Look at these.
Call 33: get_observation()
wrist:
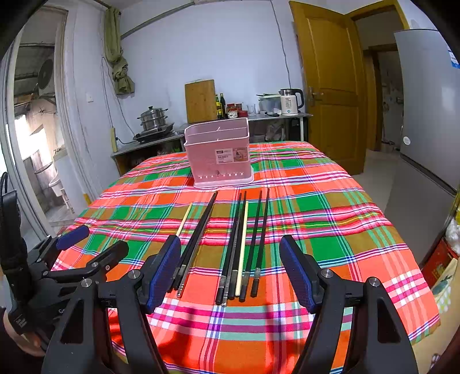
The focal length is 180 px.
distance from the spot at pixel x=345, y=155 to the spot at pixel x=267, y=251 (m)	1.920
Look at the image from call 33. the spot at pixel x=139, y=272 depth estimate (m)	0.072
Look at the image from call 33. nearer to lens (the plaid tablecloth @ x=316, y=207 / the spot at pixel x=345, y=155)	plaid tablecloth @ x=316, y=207
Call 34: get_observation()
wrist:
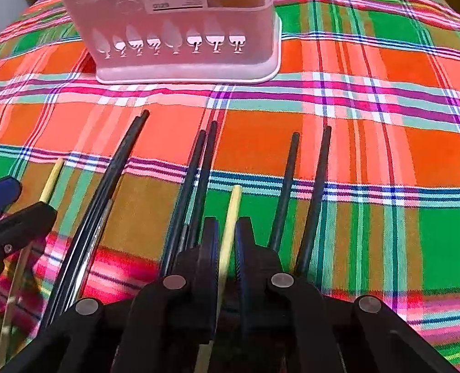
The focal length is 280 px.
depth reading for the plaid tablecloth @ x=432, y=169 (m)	0.126
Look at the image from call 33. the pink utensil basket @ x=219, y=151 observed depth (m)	0.378
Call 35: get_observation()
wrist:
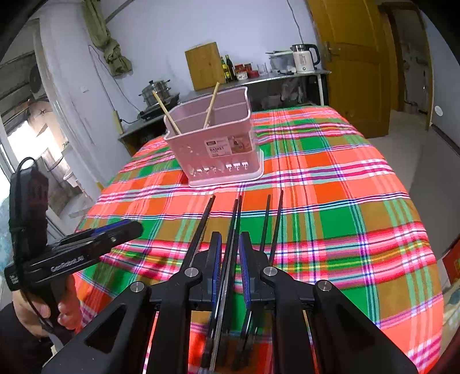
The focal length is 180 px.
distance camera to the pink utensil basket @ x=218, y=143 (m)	0.266
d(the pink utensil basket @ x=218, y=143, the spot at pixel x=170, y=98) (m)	1.288
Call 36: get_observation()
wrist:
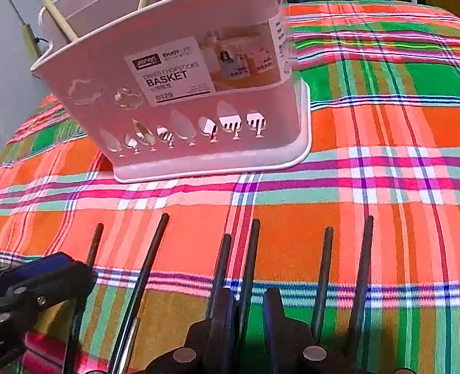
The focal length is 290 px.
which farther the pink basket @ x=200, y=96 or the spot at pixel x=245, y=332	pink basket @ x=200, y=96
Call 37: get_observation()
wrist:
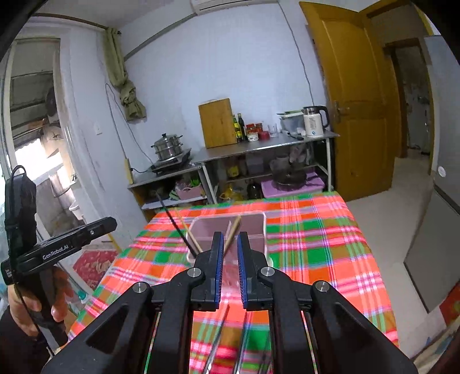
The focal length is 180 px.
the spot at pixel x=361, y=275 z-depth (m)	0.251
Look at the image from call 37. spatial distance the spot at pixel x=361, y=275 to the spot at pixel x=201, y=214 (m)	0.562
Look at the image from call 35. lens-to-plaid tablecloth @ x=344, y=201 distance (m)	0.202
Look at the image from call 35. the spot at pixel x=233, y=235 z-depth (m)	0.228
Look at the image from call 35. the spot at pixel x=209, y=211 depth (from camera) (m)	0.273
